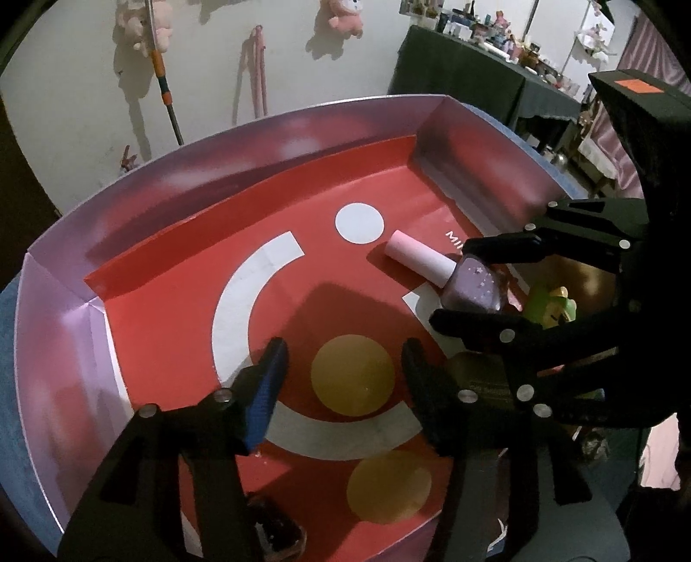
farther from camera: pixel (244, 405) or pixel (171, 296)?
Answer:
pixel (171, 296)
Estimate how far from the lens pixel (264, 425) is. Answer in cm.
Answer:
7.8
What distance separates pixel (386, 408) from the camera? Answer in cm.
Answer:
12.1
